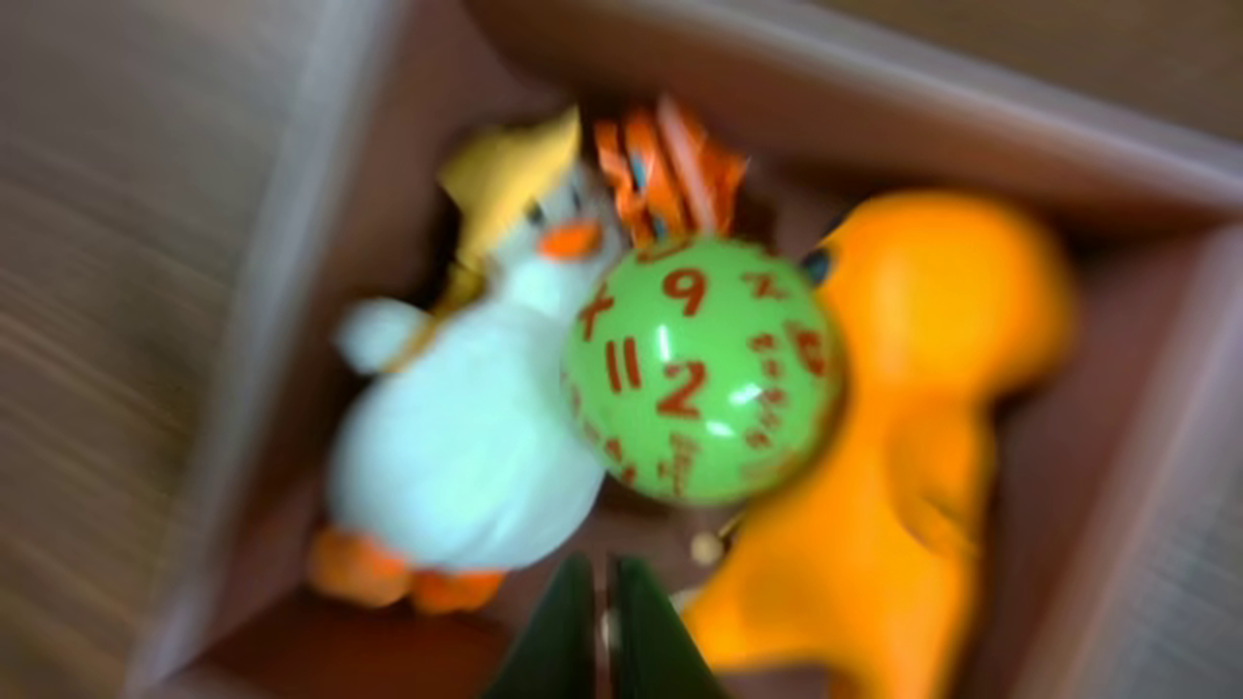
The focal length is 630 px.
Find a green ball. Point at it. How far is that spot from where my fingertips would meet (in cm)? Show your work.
Where the fingertips would meet: pixel (614, 578), depth ≈ 9.5 cm
Green ball: pixel (702, 360), depth ≈ 12.6 cm
Forward = object depth - fingertip depth = 12.6 - 9.5 = 3.1 cm
Right of the fingertips ≈ 1.7 cm
Down from the fingertips ≈ -3.2 cm
Straight-line distance = √(forward² + right² + down²) = √(3.1² + 1.7² + (-3.2)²) = 4.8 cm
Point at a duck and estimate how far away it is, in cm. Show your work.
Location: (843, 583)
Edges: (814, 661), (975, 195)
Size in pixels = √((975 - 814)² + (661 - 195)²) = 493 px
Actual size ≈ 12.1 cm
Distance = focal length · actual size / size in pixels = 630 · 12.1 / 493 = 15.5 cm
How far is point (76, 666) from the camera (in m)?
0.25
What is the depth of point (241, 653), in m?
0.16
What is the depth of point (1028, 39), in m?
0.20
